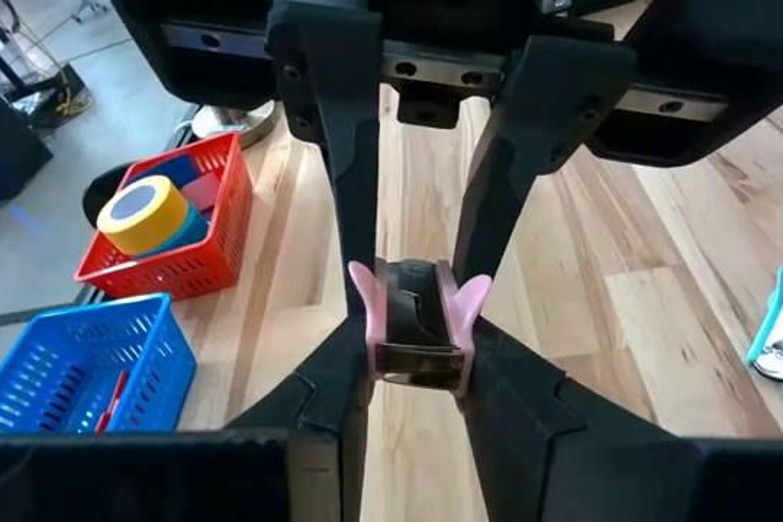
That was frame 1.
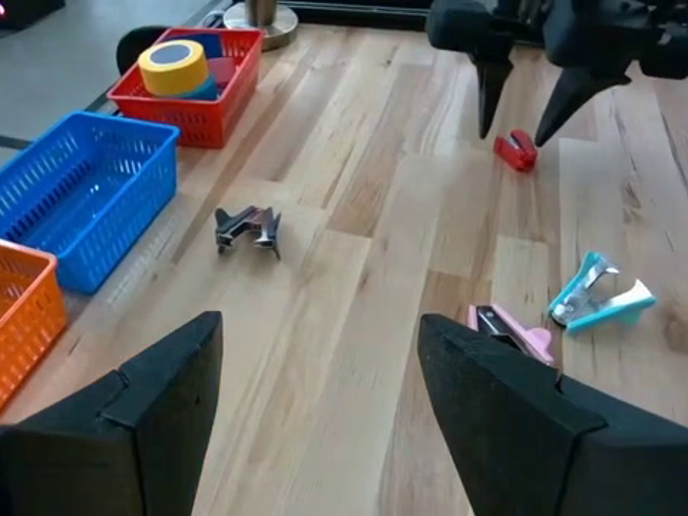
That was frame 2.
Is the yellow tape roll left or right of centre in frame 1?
left

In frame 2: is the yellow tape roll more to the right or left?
left

